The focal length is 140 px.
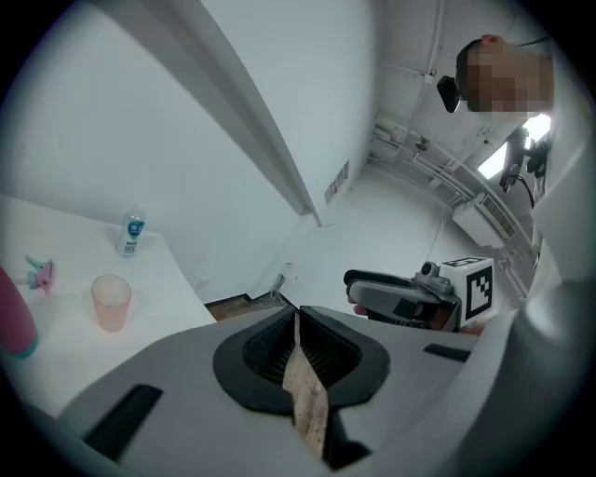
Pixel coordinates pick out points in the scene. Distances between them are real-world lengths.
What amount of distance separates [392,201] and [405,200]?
251 mm

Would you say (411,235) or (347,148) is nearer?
(347,148)

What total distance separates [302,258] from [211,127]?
203.4cm

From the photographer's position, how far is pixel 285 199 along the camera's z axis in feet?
4.12

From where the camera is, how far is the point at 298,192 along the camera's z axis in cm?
136.0

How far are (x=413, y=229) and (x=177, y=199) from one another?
2.86m

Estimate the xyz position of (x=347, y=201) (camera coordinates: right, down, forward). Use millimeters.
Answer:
(827, -639, 2277)

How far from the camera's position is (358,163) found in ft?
6.28

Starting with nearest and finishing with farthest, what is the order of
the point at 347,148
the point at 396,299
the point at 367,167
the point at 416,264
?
the point at 396,299 < the point at 347,148 < the point at 416,264 < the point at 367,167

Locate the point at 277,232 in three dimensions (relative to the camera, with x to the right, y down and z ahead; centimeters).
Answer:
(-22.7, -7.3, 149.9)

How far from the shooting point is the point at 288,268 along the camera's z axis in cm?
215.7

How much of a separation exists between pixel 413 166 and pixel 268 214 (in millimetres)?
2315

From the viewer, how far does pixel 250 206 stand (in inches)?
37.18

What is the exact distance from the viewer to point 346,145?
1.26 meters

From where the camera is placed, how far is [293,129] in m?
0.63

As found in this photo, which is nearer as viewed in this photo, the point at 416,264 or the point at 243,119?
the point at 243,119

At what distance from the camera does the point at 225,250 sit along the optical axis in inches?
38.63

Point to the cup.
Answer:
(112, 303)
